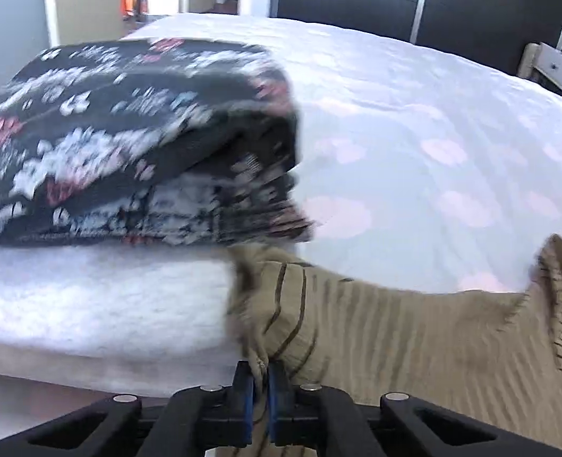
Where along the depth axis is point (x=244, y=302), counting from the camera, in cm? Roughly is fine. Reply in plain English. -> From where the picture was taken, point (x=244, y=302) is about 16 centimetres away.
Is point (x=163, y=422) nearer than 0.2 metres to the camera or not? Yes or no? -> Yes.
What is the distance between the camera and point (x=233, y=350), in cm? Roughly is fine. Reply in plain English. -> Point (x=233, y=350) lies at roughly 15 centimetres from the camera.
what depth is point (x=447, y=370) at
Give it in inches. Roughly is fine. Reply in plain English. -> Measured from the camera, point (x=447, y=370) is 10 inches away.
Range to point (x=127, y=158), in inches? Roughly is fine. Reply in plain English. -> The depth of point (x=127, y=158) is 5 inches.
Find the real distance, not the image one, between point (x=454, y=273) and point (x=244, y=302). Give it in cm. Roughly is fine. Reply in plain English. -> distance from point (x=454, y=273) to point (x=244, y=302) is roughly 26 centimetres
